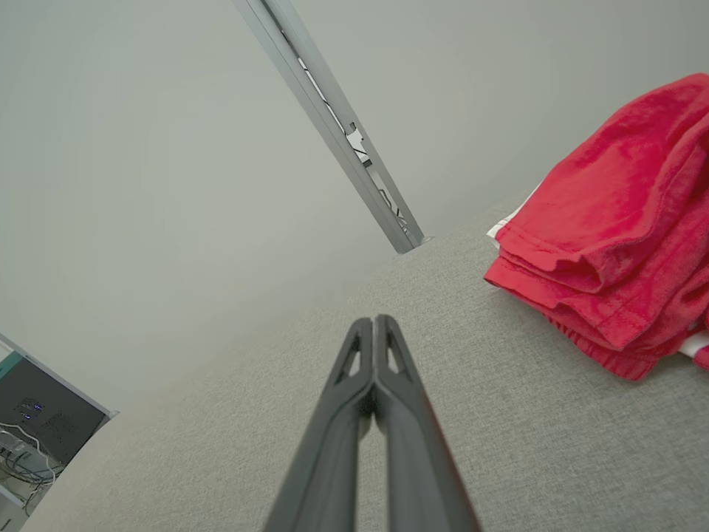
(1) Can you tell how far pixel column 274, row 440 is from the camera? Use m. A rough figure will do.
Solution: About 0.31 m.
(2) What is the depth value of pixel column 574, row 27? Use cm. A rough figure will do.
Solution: About 55 cm.
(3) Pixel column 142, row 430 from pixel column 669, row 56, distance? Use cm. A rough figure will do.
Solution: About 100 cm.
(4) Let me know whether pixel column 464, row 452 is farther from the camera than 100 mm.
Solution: Yep.
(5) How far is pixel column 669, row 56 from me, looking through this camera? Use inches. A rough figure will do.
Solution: About 22 in.
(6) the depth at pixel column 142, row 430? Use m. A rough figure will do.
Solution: About 0.52 m.
